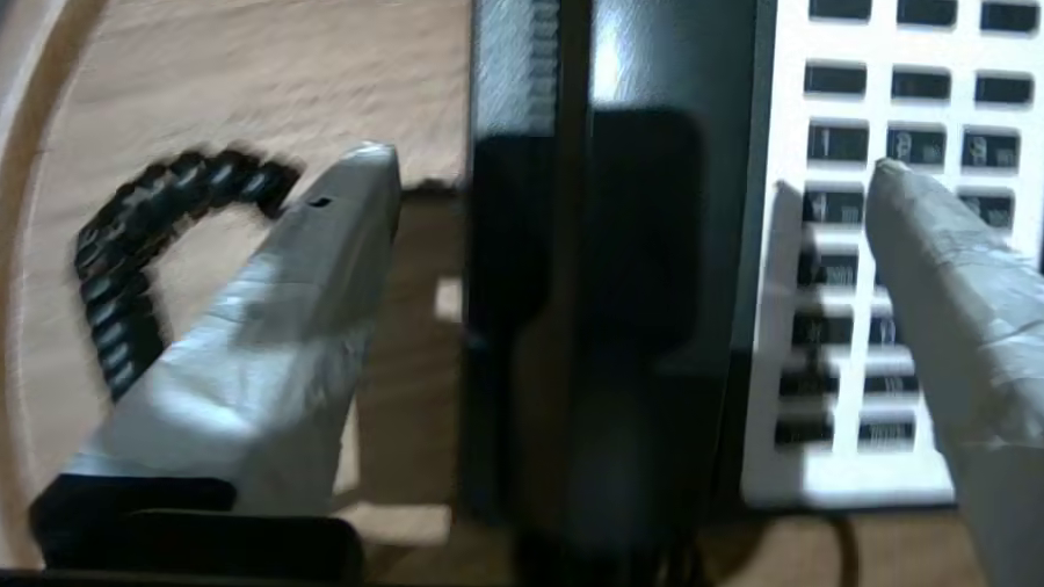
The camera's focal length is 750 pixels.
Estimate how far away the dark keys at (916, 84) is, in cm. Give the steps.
True size ≈ 1.5 cm
Edges: (892, 84), (949, 84)
Size in pixels = 949 − 892 = 57 px
Depth = focal length × true size / size in pixels = 750 × 1.5 / 57 = 19.7 cm
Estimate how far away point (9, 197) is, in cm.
20.1
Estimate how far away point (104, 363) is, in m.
0.195
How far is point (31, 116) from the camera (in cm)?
20.1
